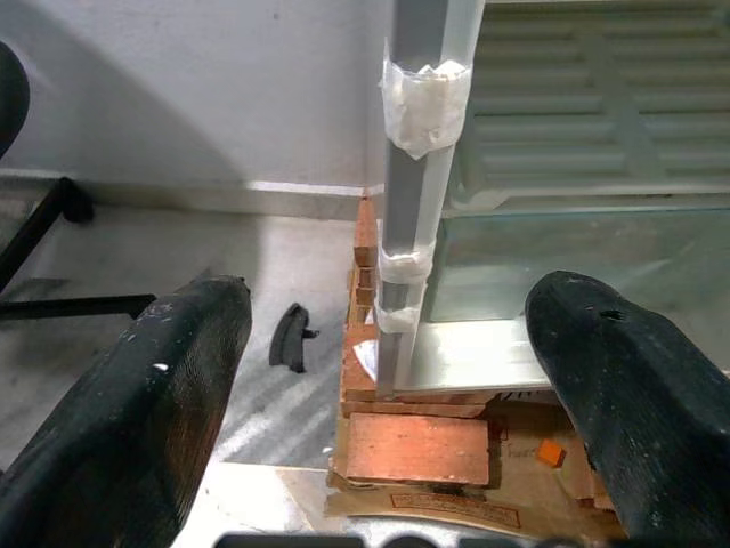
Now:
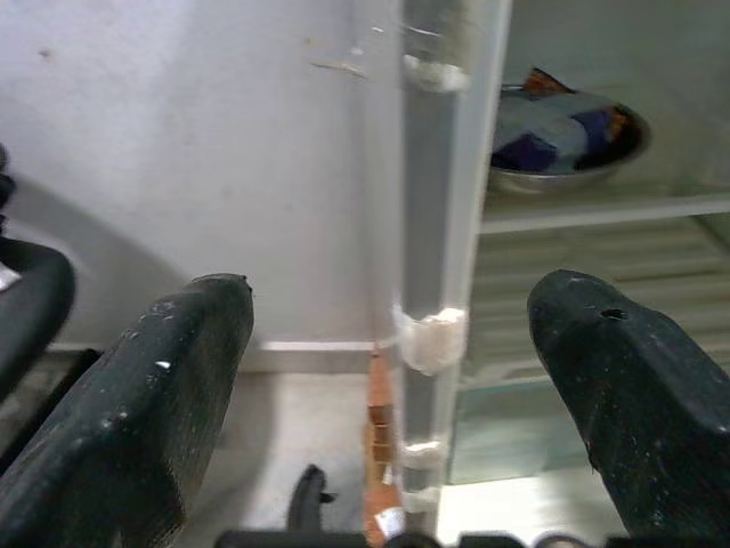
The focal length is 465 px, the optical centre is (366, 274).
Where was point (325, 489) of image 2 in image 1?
[308, 326]
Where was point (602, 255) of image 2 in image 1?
[631, 82]
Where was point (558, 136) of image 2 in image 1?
out of view
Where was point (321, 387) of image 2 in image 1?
[308, 231]
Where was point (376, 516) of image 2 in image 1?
[355, 347]
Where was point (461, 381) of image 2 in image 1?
[452, 205]
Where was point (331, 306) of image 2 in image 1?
[321, 144]
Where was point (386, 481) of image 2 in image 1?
[367, 322]
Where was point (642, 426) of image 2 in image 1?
on the gripper
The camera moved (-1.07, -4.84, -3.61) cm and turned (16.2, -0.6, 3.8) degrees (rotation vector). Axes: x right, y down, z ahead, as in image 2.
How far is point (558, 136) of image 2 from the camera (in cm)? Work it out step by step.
Same point in image 1: out of view, so can't triangulate
Depth by eye ≈ 32.2 cm
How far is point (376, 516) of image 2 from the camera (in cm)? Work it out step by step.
Same point in image 1: (355, 347)
Lens distortion: small
Without the rotation = (355, 347) rotated by (-16.2, 0.6, -3.8) degrees = (369, 492)
Shift in y = 492 - 516 = -24 px
Pixels from centre = 492 - 274 = 218 px
Depth = (focal length × move down - pixels from centre × move ahead) / shift = (465 × (-4.84) - 218 × (-3.61)) / (-24) = (-2250.6 - (-786.98)) / (-24) = -1463.62 / (-24) = 61.0 cm
